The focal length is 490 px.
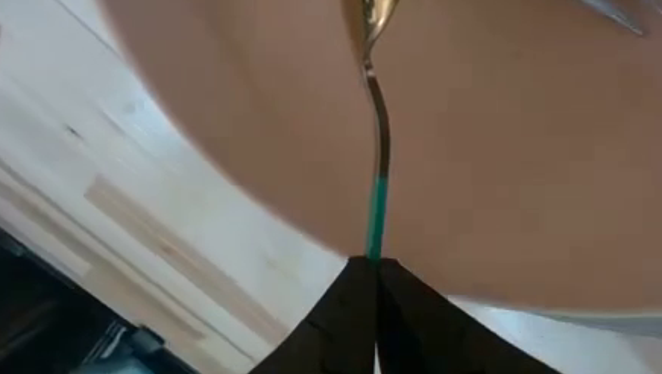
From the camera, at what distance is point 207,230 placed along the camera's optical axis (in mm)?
275

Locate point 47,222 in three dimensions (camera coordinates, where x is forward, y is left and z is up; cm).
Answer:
(35.2, 20.5, -2.6)

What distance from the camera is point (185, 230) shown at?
0.930 ft

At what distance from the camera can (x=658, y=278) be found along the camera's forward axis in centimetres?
9.0

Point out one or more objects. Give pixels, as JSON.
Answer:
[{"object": "green-handled metal spoon", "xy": [383, 142]}]

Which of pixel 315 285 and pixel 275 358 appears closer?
pixel 275 358

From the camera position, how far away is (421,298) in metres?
0.083

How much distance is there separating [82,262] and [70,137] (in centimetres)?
14.6

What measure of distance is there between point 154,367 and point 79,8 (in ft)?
1.202

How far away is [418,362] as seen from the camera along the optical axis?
7.1cm

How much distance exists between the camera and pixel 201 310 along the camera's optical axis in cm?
34.9

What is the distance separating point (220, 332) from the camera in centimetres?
36.1

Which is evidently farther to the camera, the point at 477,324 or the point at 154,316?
the point at 154,316

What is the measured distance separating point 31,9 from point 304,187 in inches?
6.64

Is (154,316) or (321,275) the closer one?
(321,275)

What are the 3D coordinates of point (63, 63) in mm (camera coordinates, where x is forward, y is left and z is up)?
(226, 124, 57)

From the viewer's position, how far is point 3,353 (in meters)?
0.397
